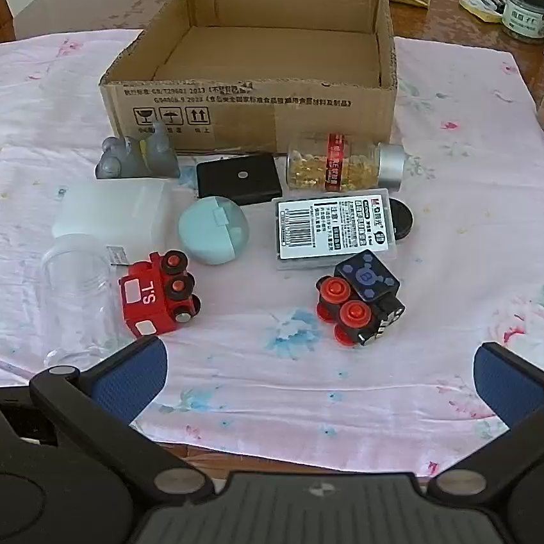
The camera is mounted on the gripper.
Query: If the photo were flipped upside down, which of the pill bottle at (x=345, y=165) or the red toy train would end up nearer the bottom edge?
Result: the pill bottle
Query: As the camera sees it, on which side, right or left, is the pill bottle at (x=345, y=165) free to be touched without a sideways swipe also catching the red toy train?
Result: right
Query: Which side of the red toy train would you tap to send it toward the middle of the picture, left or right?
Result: left
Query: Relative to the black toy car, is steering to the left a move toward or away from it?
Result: away from
